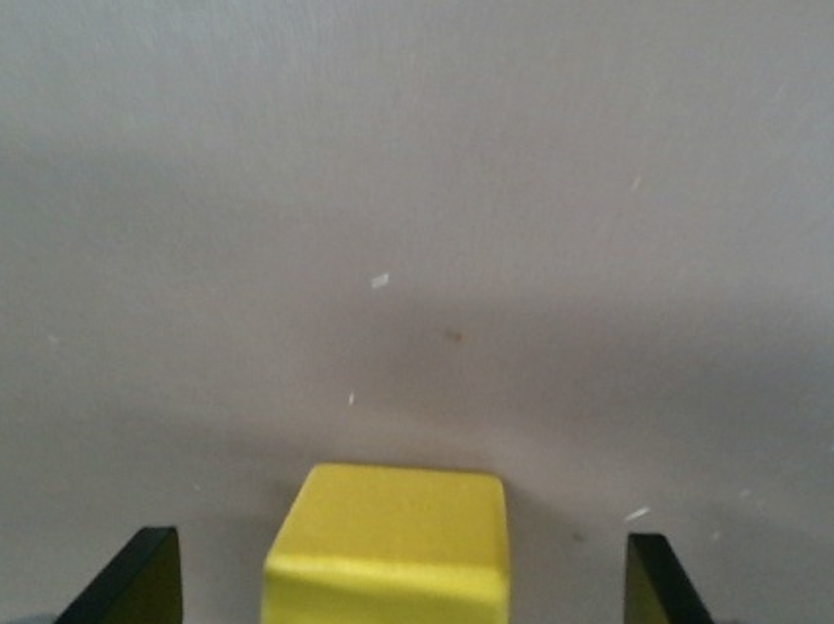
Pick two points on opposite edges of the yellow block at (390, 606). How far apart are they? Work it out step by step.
Real size ≈ 4.7 cm
Edge pixels: (263, 601), (506, 612)
Apparent size = sqrt((506 - 263)^2 + (612 - 601)^2) = 243 px
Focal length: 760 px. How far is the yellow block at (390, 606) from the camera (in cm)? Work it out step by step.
Depth = focal length * real size / apparent size = 760 * 4.7 / 243 = 14.7 cm
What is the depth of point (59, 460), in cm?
19.5
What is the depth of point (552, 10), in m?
0.17
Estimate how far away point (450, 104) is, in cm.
17.9
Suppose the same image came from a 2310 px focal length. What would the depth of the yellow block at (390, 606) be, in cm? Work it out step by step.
Depth = focal length * real size / apparent size = 2310 * 4.7 / 243 = 44.7 cm
